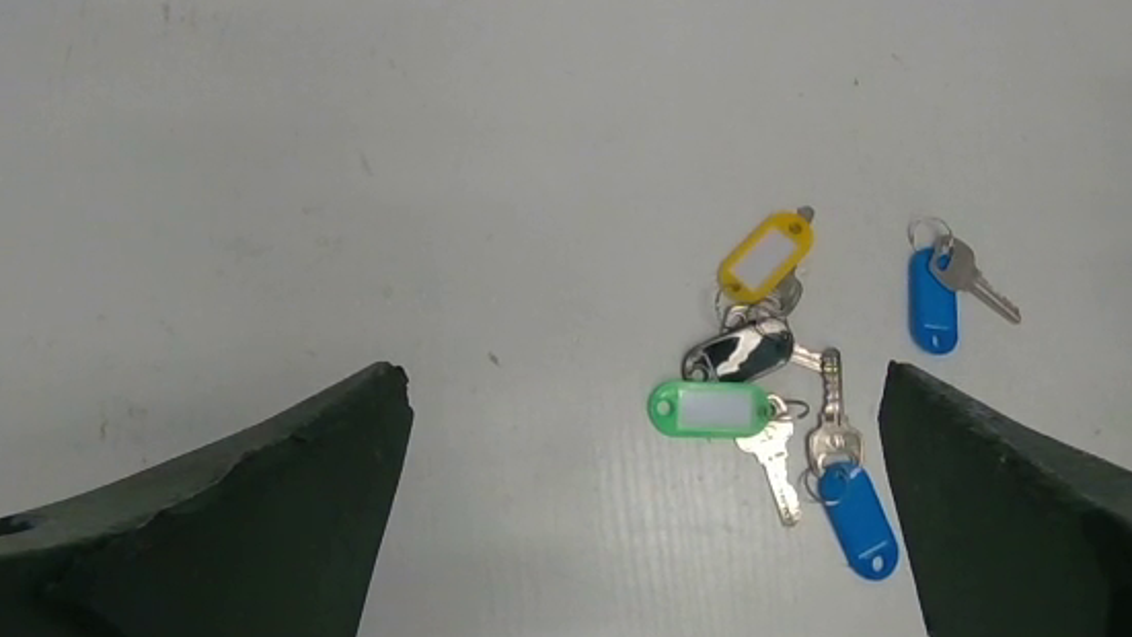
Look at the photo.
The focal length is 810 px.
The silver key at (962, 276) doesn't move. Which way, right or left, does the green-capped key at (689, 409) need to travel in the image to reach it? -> right
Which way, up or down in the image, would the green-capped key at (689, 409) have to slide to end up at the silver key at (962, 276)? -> up
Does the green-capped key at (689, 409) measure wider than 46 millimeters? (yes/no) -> no
